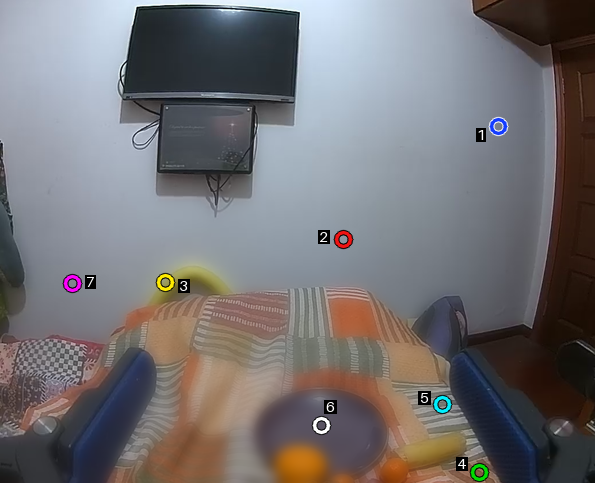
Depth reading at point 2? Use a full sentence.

Looking through the camera, point 2 is about 1.640 meters away.

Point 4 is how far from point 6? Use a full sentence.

Point 6 and point 4 are 0.247 meters apart.

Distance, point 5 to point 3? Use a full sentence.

A string stretched from point 5 to point 3 would measure 1.250 meters.

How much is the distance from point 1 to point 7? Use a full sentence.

The distance from point 1 to point 7 is 2.377 meters.

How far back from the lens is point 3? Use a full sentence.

Seen from the camera, point 3 lies at a depth of 1.461 meters.

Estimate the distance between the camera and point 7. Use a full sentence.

The image puts point 7 at a depth of 1.384 meters.

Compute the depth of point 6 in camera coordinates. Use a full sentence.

Along the camera's viewing axis, point 6 is 0.483 meters out.

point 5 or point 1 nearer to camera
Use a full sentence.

Of point 1 and point 5, the one nearer the lens is point 5.

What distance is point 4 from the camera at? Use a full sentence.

Judging by eye, point 4 is 0.355 meters from the camera.

